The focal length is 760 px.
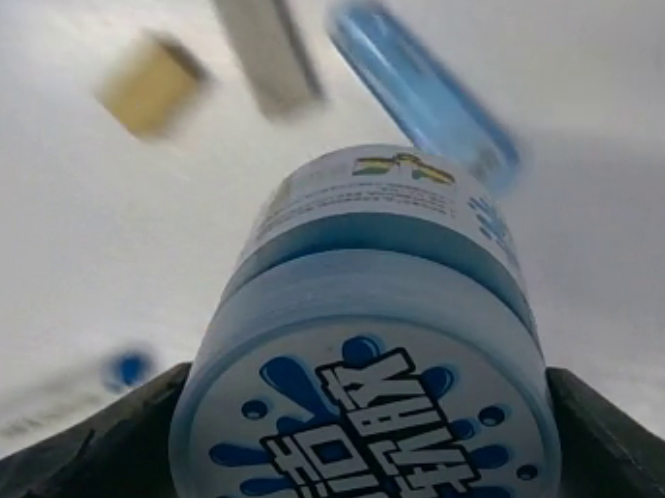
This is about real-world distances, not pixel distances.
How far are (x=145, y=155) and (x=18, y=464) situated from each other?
0.218 meters

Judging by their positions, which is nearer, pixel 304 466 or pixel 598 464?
pixel 598 464

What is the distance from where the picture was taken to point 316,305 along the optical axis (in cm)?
10.7

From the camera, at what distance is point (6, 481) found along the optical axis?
0.295 feet

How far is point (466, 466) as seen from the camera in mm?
114

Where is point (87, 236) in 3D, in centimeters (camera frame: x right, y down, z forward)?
(-9.8, -0.5, 31.6)

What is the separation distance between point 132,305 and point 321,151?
0.339 ft

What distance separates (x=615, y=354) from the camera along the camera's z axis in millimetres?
286

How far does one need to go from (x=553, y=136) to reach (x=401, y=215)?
0.164 m

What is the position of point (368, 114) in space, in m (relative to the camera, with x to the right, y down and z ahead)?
(0.014, -0.049, 0.283)

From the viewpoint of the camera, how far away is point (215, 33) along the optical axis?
28.6cm

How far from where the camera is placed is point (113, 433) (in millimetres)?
107

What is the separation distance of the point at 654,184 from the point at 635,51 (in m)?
0.048

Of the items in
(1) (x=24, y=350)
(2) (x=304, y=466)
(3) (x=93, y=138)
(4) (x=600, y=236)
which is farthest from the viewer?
(1) (x=24, y=350)

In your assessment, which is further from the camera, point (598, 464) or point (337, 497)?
point (337, 497)

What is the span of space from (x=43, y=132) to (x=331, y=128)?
0.375 feet

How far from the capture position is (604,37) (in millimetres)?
260

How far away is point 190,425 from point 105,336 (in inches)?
8.73

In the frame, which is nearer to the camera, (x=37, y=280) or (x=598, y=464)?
(x=598, y=464)

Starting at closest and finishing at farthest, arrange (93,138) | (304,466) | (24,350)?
(304,466)
(93,138)
(24,350)

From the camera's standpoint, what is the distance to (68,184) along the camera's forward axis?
31.2 cm

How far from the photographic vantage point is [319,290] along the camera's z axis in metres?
0.110

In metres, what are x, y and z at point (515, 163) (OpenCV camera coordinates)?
(0.065, -0.031, 0.268)
